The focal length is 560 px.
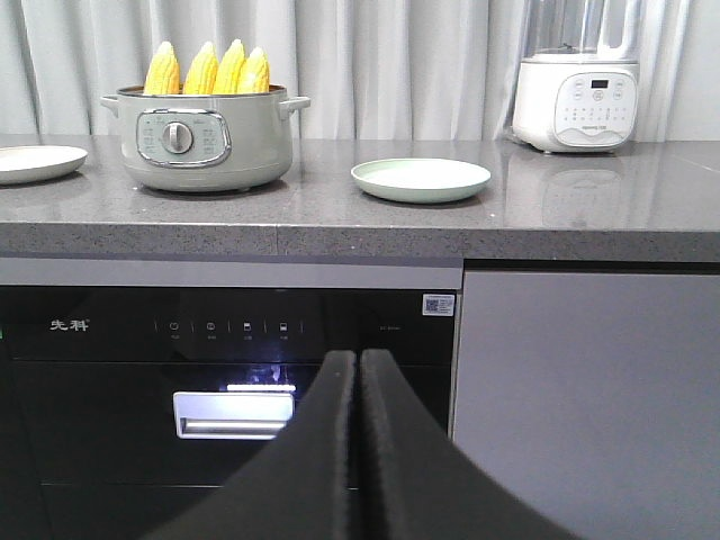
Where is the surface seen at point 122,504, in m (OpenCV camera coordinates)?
(-0.354, 0.377, 0.849)

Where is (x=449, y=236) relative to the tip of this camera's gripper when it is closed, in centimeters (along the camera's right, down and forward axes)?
(11.0, -5.0, 55.8)

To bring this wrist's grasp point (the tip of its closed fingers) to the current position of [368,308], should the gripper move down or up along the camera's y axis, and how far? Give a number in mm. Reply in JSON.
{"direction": "down", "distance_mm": 43}

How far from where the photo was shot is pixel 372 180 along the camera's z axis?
868 mm

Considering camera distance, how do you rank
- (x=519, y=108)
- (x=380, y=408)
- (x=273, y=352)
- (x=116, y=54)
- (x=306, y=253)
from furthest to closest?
(x=116, y=54) > (x=519, y=108) > (x=273, y=352) > (x=306, y=253) > (x=380, y=408)

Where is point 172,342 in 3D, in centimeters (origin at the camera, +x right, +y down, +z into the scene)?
(-25.4, 12.2, 77.0)

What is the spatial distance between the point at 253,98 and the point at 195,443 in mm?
508

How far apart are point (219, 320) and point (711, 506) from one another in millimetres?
743

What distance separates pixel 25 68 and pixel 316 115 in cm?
64.6

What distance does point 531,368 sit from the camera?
0.732 m

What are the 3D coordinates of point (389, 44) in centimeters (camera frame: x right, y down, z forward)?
(7.0, -46.7, 125.2)

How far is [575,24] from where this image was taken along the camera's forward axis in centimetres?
109.4

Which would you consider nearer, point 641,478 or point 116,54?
point 641,478

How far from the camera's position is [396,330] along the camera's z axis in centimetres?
75.6

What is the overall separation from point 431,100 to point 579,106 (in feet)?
1.220

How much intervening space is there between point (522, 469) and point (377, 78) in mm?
876

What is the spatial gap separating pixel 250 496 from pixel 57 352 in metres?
0.795

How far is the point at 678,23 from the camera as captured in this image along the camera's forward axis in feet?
3.751

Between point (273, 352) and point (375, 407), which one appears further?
point (273, 352)

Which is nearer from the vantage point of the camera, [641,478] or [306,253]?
[306,253]

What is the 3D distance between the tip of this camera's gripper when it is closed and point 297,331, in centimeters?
64.2

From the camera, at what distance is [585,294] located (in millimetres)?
692

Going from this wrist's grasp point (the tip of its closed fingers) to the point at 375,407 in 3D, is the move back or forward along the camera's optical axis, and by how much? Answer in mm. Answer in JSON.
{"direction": "back", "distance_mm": 30}

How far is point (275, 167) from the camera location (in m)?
0.836

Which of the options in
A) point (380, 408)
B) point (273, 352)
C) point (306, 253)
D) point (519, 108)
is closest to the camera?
point (380, 408)

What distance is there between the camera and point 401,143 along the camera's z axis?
1.294 metres

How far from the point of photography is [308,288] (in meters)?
0.724
